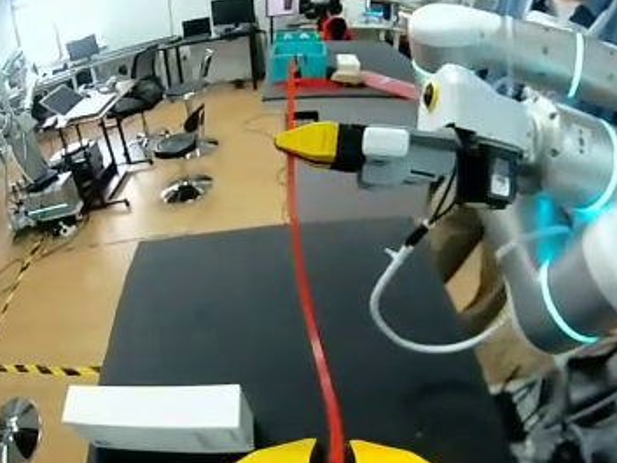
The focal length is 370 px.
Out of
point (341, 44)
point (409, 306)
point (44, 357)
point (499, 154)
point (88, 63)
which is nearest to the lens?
point (499, 154)

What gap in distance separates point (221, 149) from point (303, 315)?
8.678 ft

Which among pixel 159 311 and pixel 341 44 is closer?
pixel 159 311

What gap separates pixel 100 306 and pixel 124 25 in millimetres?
4496

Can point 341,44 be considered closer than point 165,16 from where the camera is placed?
Yes

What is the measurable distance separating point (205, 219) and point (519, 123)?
7.224 feet

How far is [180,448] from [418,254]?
619mm

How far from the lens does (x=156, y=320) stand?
67.8 cm

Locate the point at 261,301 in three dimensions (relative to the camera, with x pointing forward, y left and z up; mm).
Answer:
(710, 93, -135)

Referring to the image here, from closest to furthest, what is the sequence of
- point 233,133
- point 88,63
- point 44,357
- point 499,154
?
point 499,154 → point 44,357 → point 233,133 → point 88,63

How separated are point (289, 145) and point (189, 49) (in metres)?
5.073

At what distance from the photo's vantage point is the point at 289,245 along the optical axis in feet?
2.753

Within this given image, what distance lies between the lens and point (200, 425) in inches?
15.96

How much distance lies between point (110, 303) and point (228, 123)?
2.308m

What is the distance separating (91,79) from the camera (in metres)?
4.272

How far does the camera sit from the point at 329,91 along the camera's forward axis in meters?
1.716

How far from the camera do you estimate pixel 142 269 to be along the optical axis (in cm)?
79.4

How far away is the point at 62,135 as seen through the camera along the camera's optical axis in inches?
81.07

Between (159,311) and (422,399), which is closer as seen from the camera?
(422,399)

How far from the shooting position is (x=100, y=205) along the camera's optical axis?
8.054 ft

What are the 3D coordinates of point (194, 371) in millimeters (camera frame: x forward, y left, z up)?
(589, 201, -236)

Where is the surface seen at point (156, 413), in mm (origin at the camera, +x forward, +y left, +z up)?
(416, 206, -230)

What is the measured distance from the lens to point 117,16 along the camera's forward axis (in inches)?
162.90
